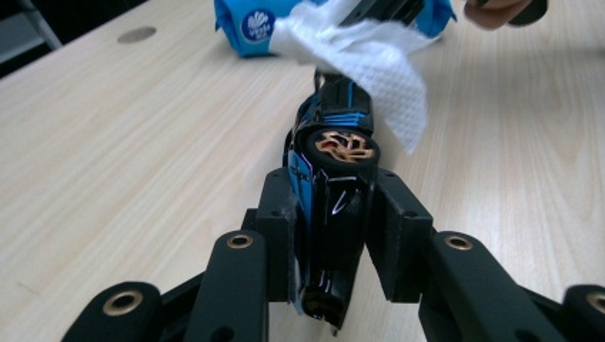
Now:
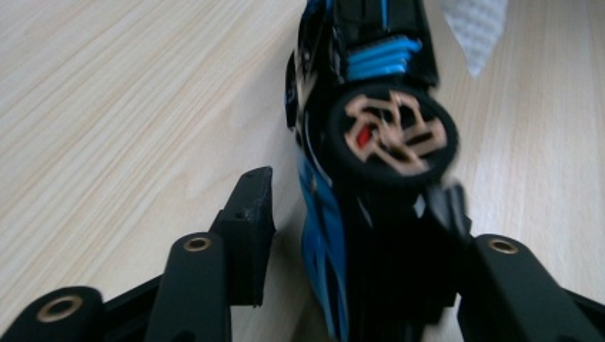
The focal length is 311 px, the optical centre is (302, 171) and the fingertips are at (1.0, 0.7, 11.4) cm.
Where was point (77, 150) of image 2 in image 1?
[131, 205]
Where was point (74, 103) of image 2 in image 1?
[128, 171]
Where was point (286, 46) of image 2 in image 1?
[284, 127]
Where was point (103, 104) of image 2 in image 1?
[149, 172]
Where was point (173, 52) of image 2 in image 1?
[200, 132]
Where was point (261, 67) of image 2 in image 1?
[265, 144]
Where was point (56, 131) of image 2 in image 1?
[115, 191]
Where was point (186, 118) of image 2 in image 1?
[209, 181]
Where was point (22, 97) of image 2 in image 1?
[90, 167]
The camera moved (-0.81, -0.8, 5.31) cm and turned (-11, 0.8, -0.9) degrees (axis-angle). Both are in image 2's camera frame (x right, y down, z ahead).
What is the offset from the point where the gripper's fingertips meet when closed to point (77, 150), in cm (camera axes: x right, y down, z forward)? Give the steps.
Same point in image 1: (131, 205)
Lens distortion: small
With the camera's turn undone = (131, 205) rotated by (11, -0.8, 0.9) degrees = (126, 142)
Disparity in x = 126 - 77 = 49 px
Pixels from centre = 126 - 302 = -176 px
Depth = (focal length * move right - pixels from centre * move ahead) / disparity = (311 * (-0.81) - (-176) * 5.31) / 49 = (-251.91 - (-934.56)) / 49 = 682.65 / 49 = 13.9 cm
Right of the camera = (x - centre x) * depth / focal length = (77 - 302) * 13.9 / 311 = -10.1 cm
Down from the camera = (y - centre y) * depth / focal length = (150 - 171) * 13.9 / 311 = -0.9 cm
From the fingertips = (right, down, depth) - fingertips = (-10.1, -0.9, 13.9) - (1.0, 0.7, 11.4) = (-11.1, -1.6, 2.5) cm
If I closed now, would that point be between the fingertips? no
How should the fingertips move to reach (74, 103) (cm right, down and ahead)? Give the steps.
Same point in image 1: (128, 171)
Lens distortion: small
With the camera's turn undone = (128, 171) rotated by (11, -0.8, 0.9) degrees = (119, 107)
Disparity in x = 119 - 74 = 45 px
Pixels from centre = 119 - 302 = -183 px
Depth = (focal length * move right - pixels from centre * move ahead) / disparity = (311 * (-0.81) - (-183) * 5.31) / 45 = (-251.91 - (-971.73)) / 45 = 719.82 / 45 = 16.0 cm
Right of the camera ≈ -11.9 cm
Down from the camera ≈ -3.5 cm
From the fingertips = (right, down, depth) - fingertips = (-11.9, -3.5, 16.0) - (1.0, 0.7, 11.4) = (-12.9, -4.2, 4.6) cm
If I closed now, would that point be between the fingertips? no
